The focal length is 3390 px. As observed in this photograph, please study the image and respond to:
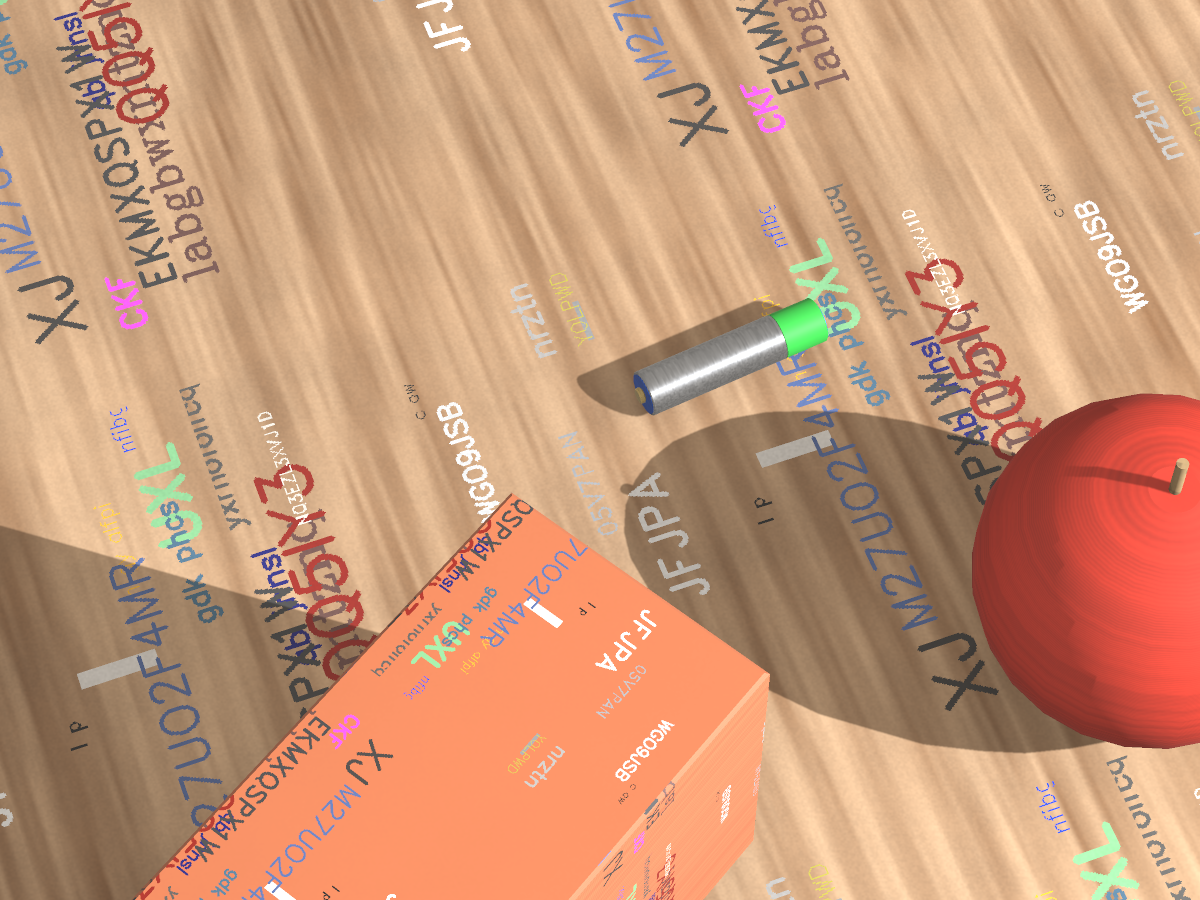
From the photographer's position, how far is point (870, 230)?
77.8 cm

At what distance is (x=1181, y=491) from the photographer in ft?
2.185

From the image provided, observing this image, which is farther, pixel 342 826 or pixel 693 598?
pixel 693 598

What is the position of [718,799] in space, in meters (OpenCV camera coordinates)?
(0.023, 0.068, 0.656)

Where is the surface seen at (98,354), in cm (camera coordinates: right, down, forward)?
(-11.2, -2.1, 76.1)

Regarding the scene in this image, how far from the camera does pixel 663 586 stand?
2.399 ft

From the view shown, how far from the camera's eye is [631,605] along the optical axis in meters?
0.640

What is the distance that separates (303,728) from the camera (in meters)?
0.627

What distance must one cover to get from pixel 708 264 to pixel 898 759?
130mm

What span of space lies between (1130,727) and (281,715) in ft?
0.582

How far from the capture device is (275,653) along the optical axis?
723 millimetres

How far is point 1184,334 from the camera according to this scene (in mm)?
764

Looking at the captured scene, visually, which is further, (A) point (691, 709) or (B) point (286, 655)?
(B) point (286, 655)

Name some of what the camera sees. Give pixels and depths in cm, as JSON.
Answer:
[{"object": "battery", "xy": [730, 356], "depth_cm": 74.9}]

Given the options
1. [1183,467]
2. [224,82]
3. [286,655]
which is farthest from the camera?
[224,82]

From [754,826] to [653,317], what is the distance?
130 millimetres

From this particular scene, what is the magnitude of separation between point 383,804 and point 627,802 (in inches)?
1.76

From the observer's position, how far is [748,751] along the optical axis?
654mm
